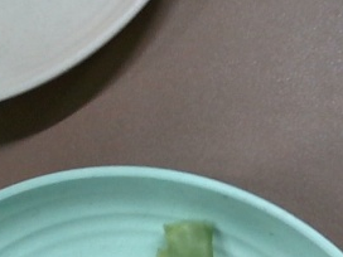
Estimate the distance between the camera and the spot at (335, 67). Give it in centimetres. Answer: 17.6
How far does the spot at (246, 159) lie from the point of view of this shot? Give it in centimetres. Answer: 17.2
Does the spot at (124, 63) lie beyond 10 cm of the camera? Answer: yes
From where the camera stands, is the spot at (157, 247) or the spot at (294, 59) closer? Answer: spot at (157, 247)
